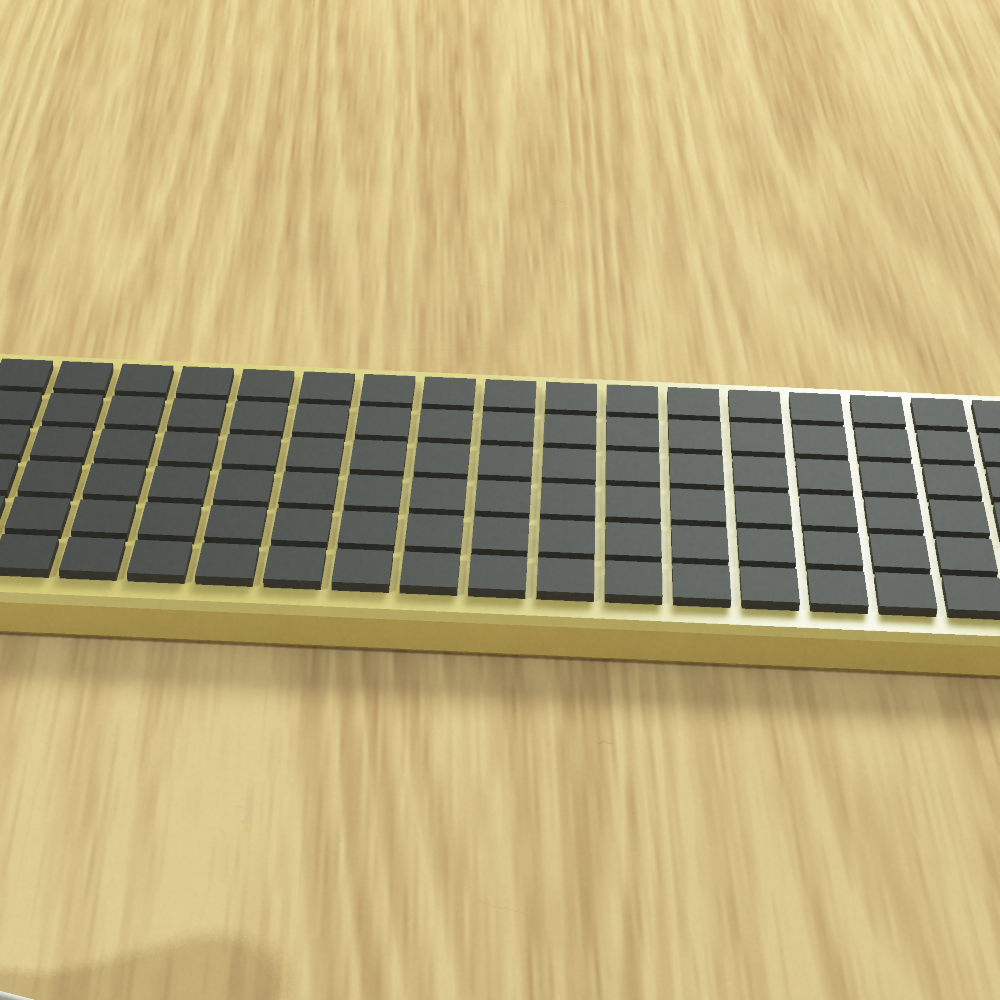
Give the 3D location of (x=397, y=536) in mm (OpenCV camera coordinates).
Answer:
(-29, 10, 738)

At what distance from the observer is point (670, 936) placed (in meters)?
0.625

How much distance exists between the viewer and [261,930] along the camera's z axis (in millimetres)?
623

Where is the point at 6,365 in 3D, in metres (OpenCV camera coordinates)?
(-0.154, -0.042, 0.804)

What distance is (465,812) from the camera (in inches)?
26.03

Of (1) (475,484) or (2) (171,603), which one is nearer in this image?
(2) (171,603)

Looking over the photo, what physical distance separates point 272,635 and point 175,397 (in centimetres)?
11.5

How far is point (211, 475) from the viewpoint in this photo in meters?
0.762

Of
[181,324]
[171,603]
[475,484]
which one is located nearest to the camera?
[171,603]

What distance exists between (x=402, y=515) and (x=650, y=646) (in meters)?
0.087

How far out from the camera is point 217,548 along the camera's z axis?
2.381ft

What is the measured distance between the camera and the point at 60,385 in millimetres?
795

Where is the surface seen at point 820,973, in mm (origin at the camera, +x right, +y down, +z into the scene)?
(77, 113, 616)

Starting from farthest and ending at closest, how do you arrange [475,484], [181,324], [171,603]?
[181,324], [475,484], [171,603]

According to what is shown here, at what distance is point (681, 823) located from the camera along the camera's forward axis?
66.0 centimetres

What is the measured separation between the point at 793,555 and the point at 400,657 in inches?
4.55

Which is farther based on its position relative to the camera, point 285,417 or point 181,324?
point 181,324

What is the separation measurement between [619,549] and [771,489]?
0.188 feet

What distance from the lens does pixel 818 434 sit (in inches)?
30.84

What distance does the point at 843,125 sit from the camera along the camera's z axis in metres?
1.001

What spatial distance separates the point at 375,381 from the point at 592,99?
25.5 centimetres

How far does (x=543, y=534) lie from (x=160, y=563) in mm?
109
